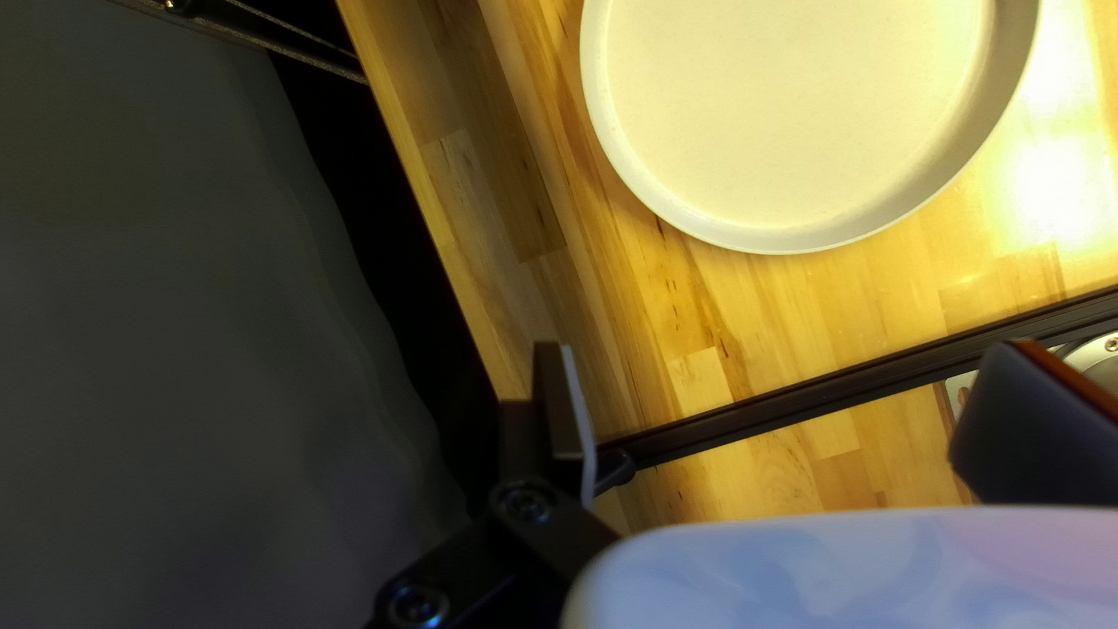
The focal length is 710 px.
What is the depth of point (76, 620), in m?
0.330
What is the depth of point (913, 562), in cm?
7.4
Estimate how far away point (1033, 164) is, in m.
0.425
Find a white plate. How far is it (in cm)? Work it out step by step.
Pixel: (795, 111)
Edges: (593, 125), (994, 125)
Apparent size = 994 - 593 = 401 px
Actual size ≈ 22.5 cm
Distance = focal length × actual size / apparent size = 710 × 22.5 / 401 = 39.8 cm
